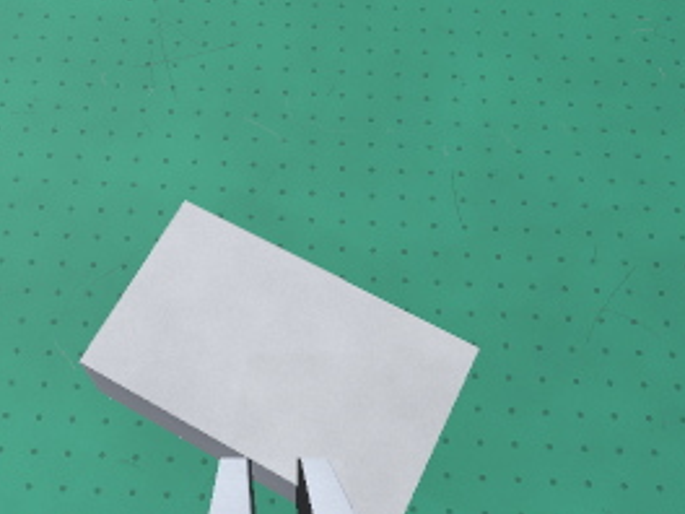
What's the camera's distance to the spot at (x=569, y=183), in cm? The camera is 26.0 cm from the spot at (x=569, y=183).
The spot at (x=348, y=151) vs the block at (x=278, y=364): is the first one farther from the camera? yes
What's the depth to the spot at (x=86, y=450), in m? 0.201 m from the camera.
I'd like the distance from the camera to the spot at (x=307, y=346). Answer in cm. 19.1 cm or so.
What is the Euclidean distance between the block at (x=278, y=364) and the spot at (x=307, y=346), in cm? I get 0.9 cm.
